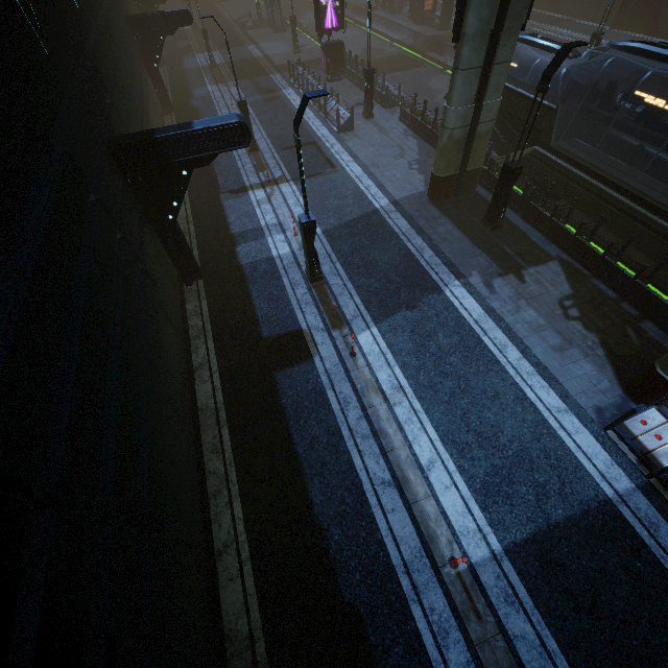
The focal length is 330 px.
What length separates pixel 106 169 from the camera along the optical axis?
314 inches

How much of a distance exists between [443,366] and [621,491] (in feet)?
15.5

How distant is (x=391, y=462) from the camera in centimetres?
813

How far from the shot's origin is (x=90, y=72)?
30.2 ft

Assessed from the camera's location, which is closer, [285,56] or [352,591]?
[352,591]

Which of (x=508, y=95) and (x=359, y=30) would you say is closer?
(x=508, y=95)

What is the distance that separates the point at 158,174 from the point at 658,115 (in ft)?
49.9

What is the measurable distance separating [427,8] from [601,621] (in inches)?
1842

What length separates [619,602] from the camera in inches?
251

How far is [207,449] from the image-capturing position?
860 cm

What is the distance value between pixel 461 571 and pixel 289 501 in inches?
152

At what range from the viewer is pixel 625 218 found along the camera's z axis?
449 inches

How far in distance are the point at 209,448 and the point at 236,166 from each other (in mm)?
15172

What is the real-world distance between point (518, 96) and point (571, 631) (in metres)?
17.4

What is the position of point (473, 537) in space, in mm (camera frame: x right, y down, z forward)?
(2977, 4338, 7137)

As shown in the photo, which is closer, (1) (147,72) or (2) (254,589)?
(2) (254,589)

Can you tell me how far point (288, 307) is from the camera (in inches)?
451

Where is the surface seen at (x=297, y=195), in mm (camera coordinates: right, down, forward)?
(-1697, -6518, 15742)

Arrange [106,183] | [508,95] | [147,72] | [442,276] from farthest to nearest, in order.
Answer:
[147,72] → [508,95] → [442,276] → [106,183]

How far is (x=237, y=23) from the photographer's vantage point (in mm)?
39344

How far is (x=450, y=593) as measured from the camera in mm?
6602

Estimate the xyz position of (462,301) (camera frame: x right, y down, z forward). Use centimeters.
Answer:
(432, -110, 1120)

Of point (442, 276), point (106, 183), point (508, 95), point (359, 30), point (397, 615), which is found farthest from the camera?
point (359, 30)
